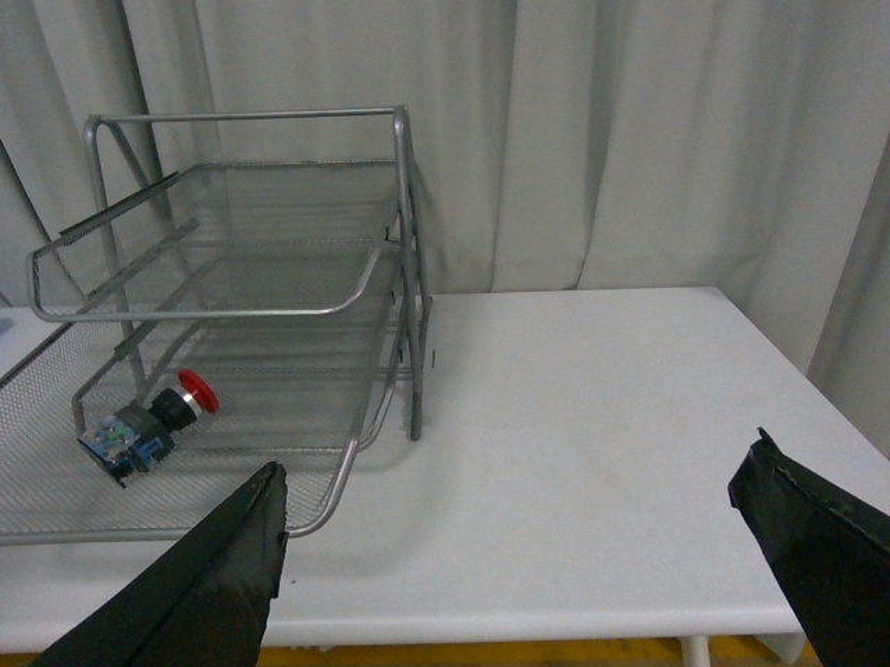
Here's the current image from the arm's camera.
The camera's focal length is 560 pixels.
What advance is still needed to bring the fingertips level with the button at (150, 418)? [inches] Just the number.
7.8
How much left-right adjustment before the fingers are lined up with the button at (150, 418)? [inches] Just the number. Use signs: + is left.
7.6
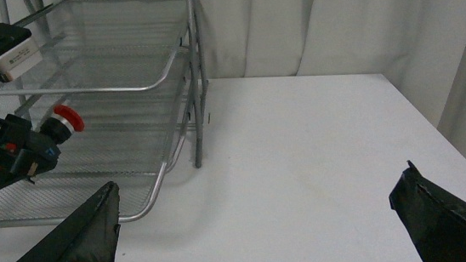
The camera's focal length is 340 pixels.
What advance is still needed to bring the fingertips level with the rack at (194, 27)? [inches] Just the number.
15.3
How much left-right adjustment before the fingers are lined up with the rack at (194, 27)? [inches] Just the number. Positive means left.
1.6
